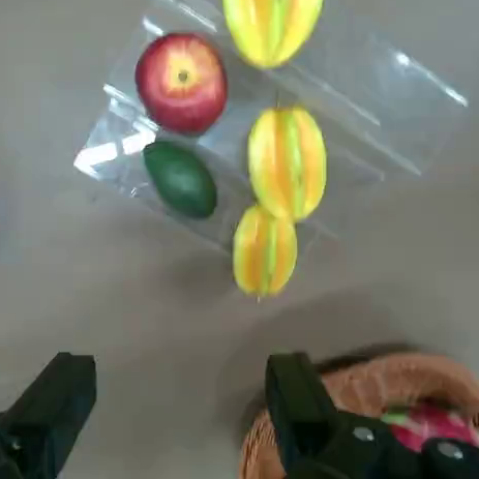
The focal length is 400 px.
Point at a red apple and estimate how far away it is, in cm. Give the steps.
Location: (179, 75)
Opposite edges: (181, 33), (181, 132)
Span in the image = 132 - 33 = 99 px
Real span ≈ 7.6 cm
Depth = focal length · real span / span in the image = 400 · 7.6 / 99 = 30.7 cm
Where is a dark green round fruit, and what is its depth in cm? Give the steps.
Location: (181, 178)
Opposite edges: (147, 146), (212, 211)
Span in the image = √((212 - 147)² + (211 - 146)²) = 92 px
Real span ≈ 9.5 cm
Depth = focal length · real span / span in the image = 400 · 9.5 / 92 = 41.3 cm
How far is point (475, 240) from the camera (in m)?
0.542
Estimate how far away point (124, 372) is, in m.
0.523
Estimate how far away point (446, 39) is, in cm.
48.7
